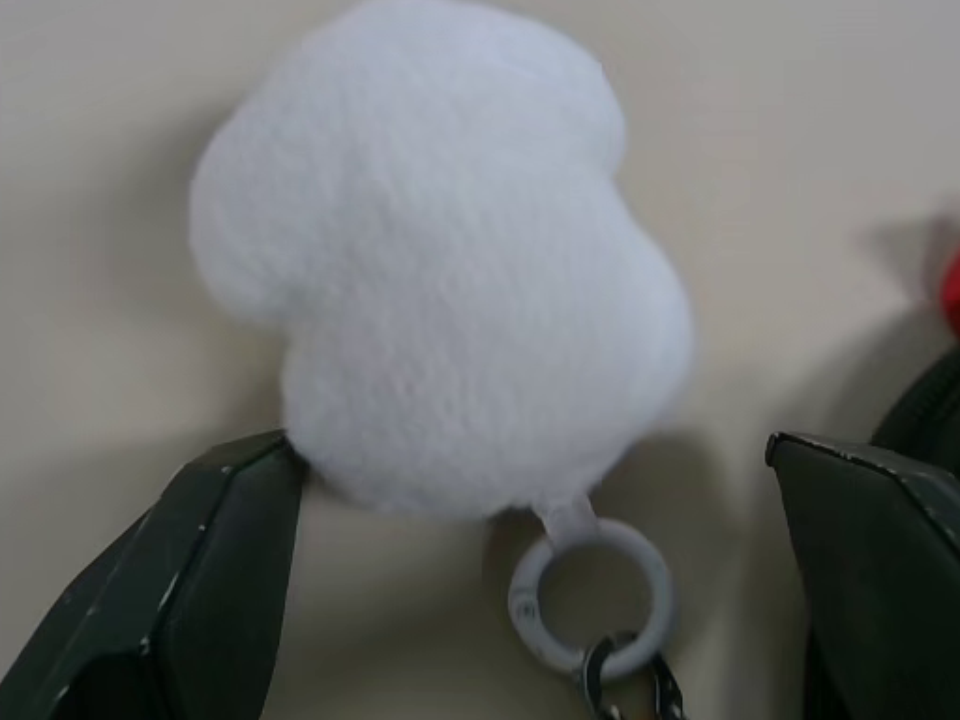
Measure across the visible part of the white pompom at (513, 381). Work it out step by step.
True span ~ 9.0 cm
Edge pixels: (323, 27), (656, 648)
Apparent span = sqrt((656 - 323)**2 + (648 - 27)**2) = 705 px
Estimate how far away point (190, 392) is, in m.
0.108
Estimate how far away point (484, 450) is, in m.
0.082
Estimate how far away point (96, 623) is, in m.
0.061
